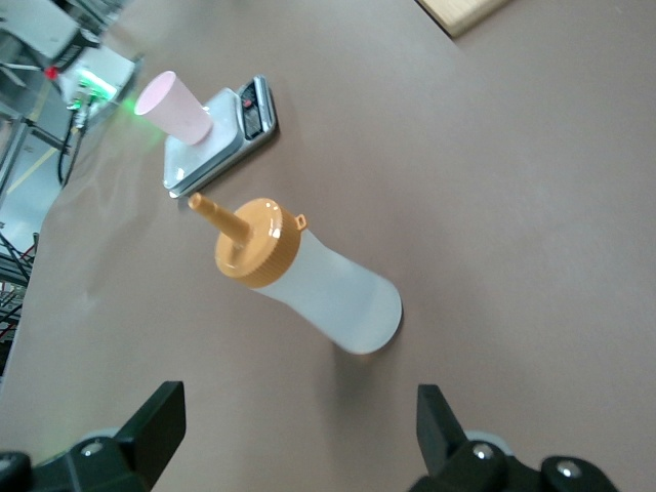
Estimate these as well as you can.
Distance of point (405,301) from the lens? About 13.3 in.
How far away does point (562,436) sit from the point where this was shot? About 9.5 in.
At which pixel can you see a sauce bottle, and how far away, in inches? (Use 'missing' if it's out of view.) (319,292), 10.0 in
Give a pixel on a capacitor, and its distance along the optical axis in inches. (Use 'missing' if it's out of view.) missing
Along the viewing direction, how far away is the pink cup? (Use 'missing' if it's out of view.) About 21.4 in.
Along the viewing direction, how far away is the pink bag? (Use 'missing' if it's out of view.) missing
